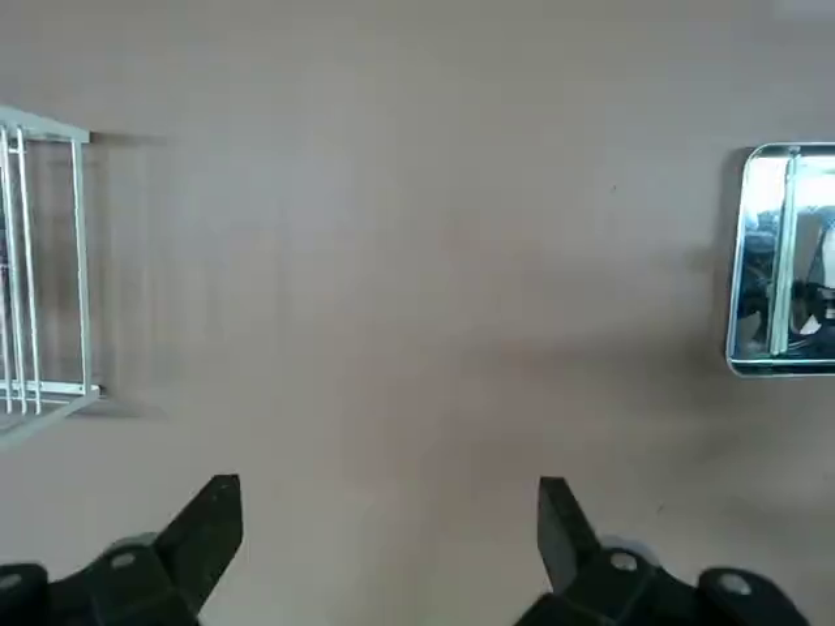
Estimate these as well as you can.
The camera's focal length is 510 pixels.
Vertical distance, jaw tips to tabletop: 446 mm.
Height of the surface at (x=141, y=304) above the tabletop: 0 mm.
